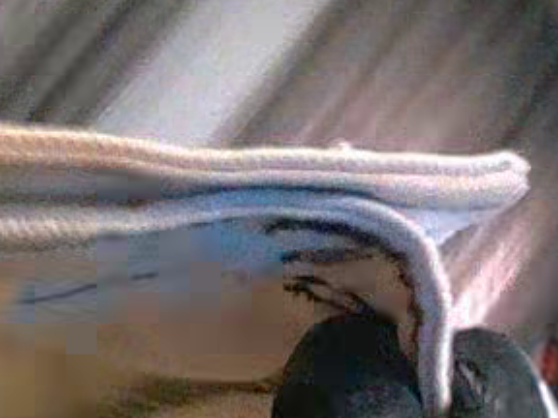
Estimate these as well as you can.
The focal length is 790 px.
> Estimate the distance from the camera to the white garment near 212,186. I need it in cm.
Around 7.4 cm.
> How distant is the white garment near 212,186 from the point at 130,235, in cm?
Around 0.9 cm.
> Along the viewing direction, how far away is the point at 340,215, in cm?
Around 7.4 cm.
> the point at 268,306 further than 3.9 cm from cam
Write 1 for yes and 0 for no.
1
> Please tell me the depth of the point at 392,339 as seen from the camera. I need it in cm.
Around 7.5 cm.
> How far is the point at 504,393 away from the point at 268,306, in cm?
Around 3.4 cm.
> What's the z-distance of the point at 504,393 from the camera, in cm?
Around 6.8 cm.
